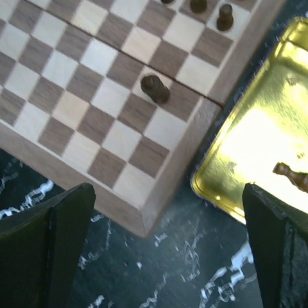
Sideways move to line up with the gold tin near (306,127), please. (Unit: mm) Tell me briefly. Best guess: 129 mm right.
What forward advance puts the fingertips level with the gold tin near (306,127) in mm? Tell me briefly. Something like 106 mm.
